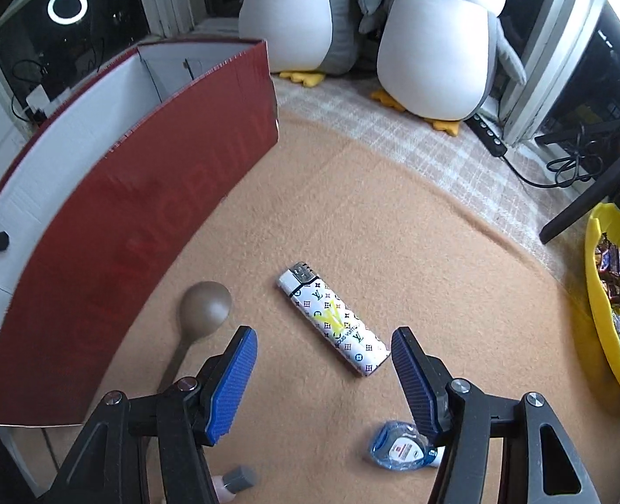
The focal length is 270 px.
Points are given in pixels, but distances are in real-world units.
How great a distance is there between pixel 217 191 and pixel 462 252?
7.66 inches

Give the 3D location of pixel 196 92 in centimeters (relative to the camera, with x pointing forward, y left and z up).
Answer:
(12.7, 6.6, 9.2)

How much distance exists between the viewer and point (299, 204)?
205mm

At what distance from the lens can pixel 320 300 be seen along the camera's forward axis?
0.533ft

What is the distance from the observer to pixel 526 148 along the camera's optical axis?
0.244 metres

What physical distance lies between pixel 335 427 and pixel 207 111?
0.208m

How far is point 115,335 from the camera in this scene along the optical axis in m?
0.150

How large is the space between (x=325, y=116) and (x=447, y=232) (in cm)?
16.8

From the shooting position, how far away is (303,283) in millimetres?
168

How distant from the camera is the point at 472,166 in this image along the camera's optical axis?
0.228 m

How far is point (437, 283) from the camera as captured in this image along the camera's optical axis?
0.577ft

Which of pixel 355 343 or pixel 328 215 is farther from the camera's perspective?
pixel 328 215

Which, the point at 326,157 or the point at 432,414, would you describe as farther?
the point at 326,157

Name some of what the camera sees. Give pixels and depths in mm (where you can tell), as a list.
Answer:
- brown spoon (203, 307): 163 mm
- tan cloth (409, 219): 198 mm
- small clear-blue case (398, 445)
- patterned lighter (333, 323): 157 mm
- red box (146, 219): 143 mm

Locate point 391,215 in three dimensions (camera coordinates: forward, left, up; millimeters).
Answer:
(200, -62, 28)

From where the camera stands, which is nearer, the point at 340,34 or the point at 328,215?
the point at 328,215

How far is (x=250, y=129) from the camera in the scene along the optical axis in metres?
0.191

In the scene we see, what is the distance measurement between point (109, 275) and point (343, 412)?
16.4 cm
